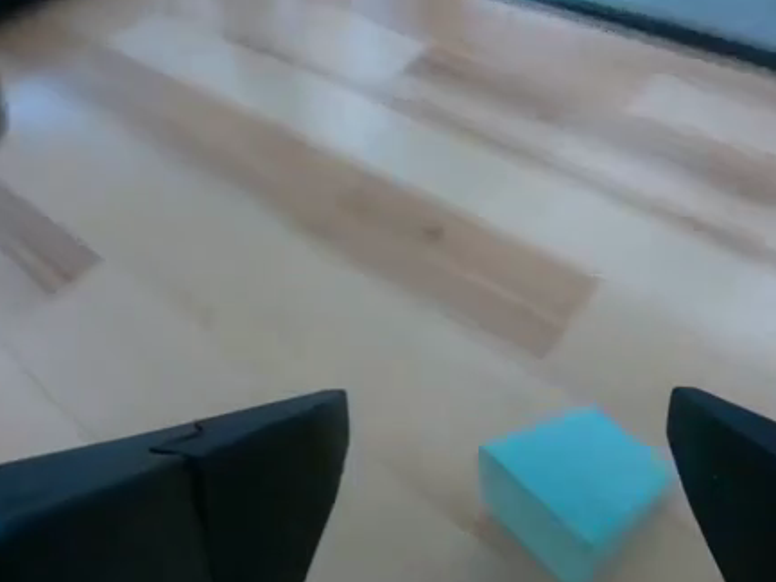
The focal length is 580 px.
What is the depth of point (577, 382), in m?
0.169
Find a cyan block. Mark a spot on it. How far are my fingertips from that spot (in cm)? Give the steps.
Where the fingertips would meet: pixel (509, 416), depth ≈ 11.0 cm
Cyan block: pixel (576, 480), depth ≈ 12.9 cm
Forward = object depth - fingertip depth = 12.9 - 11.0 = 1.9 cm
Right of the fingertips ≈ 1.7 cm
Down from the fingertips ≈ 1.8 cm
Distance = sqrt(forward^2 + right^2 + down^2) = sqrt(1.9^2 + 1.7^2 + 1.8^2) = 3.1 cm
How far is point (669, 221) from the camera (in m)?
0.204
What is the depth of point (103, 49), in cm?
30.4
